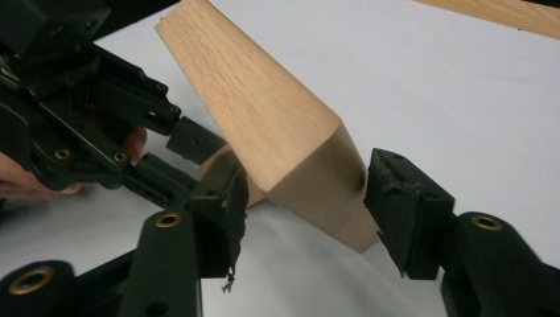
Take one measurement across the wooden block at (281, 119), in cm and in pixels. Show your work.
Real size ≈ 2.7 cm
Edges: (235, 151), (316, 97)
Size in pixels = √((316 - 235)² + (151 - 97)²) = 97 px
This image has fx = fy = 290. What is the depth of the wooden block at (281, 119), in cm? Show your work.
Distance = focal length · real size / size in pixels = 290 · 2.7 / 97 = 8.1 cm
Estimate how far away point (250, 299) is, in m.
0.166
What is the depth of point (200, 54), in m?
0.104
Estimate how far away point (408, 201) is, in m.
0.073
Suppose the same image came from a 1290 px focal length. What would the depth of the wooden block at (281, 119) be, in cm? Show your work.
Distance = focal length · real size / size in pixels = 1290 · 2.7 / 97 = 35.9 cm
